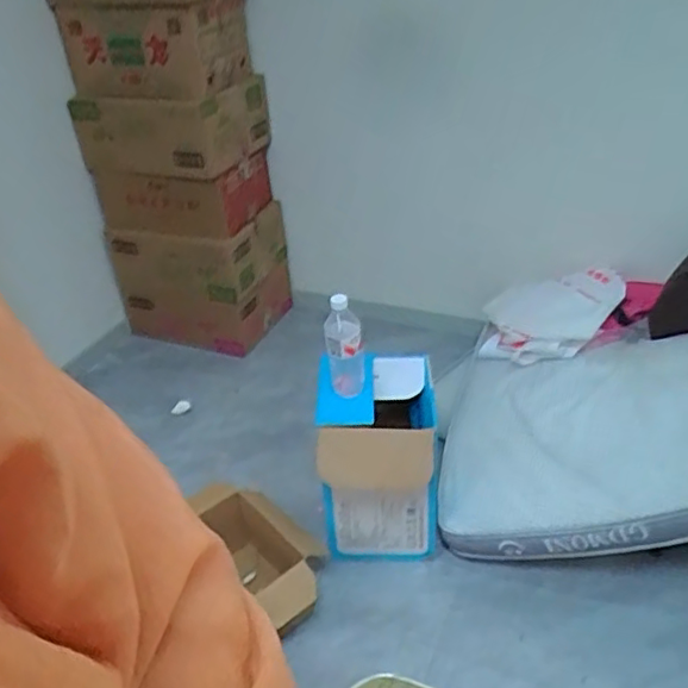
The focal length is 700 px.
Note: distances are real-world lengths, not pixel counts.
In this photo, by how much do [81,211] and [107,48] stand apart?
0.455m

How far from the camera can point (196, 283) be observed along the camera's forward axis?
184.7cm

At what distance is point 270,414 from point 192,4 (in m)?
0.950

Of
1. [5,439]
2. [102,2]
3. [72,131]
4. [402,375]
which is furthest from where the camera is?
[72,131]

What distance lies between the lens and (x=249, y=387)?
6.000ft

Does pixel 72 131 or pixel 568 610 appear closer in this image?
pixel 568 610

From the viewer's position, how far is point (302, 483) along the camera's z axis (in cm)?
172.4

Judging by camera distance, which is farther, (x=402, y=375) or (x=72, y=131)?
(x=72, y=131)

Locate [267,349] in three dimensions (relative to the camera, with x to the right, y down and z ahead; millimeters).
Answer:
(-201, 14, 1836)

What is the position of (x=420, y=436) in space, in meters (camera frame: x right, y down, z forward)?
(0.134, 0.161, 1.226)

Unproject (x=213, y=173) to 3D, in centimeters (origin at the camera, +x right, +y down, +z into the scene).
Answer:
(-29.6, -38.9, 159.6)

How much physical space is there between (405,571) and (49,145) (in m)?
1.357

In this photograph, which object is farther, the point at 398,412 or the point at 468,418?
the point at 468,418

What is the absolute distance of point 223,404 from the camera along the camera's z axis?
183.8cm

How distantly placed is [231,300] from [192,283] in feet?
0.366

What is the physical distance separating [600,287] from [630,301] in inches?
4.98

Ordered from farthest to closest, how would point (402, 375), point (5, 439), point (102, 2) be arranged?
point (102, 2) > point (402, 375) > point (5, 439)

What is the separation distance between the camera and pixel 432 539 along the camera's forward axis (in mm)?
1471

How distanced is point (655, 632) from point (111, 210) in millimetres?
1569

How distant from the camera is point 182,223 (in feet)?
5.709

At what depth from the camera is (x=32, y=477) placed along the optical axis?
217 mm

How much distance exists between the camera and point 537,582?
1416 mm

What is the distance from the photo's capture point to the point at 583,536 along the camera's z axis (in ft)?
4.163
